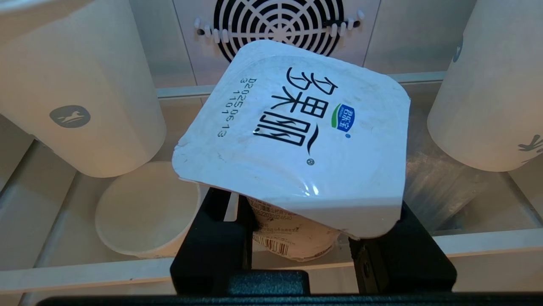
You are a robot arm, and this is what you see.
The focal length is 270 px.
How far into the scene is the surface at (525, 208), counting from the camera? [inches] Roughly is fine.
6

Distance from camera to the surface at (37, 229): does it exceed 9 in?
No

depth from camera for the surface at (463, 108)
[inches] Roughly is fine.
4

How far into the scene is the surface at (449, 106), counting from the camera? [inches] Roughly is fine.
5

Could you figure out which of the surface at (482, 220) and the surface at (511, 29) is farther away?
surface at (482, 220)

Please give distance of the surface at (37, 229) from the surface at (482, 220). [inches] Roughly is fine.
11

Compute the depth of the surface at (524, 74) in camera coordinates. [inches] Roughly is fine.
4

